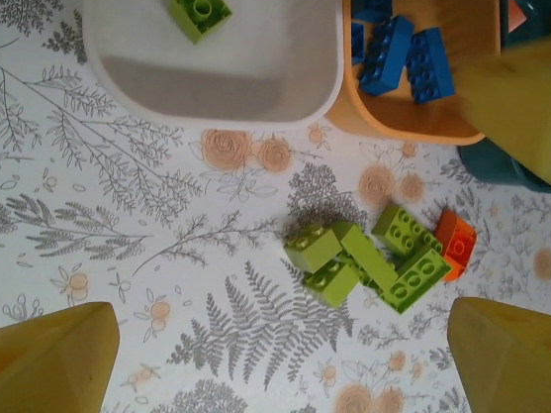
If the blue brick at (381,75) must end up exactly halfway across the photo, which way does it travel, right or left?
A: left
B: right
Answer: A
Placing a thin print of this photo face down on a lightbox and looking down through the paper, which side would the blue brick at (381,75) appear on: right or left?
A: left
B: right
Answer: A
